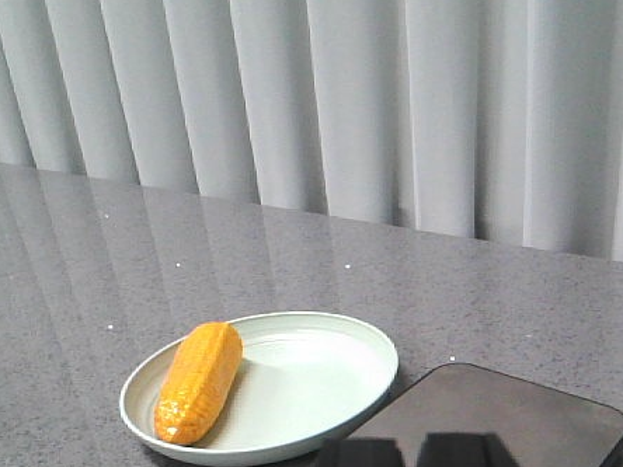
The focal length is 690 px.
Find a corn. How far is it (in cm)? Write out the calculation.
Position in the image: (197, 383)
Endpoints: (168, 370), (226, 394)
Size in pixels = √((226 - 168)² + (394 - 370)²) = 63 px
Physical size ≈ 4.7 cm
Depth = focal length × physical size / size in pixels = 690 × 4.7 / 63 = 51.5 cm
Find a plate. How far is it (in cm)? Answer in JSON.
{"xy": [316, 373], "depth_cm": 53.7}
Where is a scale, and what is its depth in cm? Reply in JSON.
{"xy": [574, 443], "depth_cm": 38.8}
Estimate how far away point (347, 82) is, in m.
0.84
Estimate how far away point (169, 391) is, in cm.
48.1
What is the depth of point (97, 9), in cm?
104.0
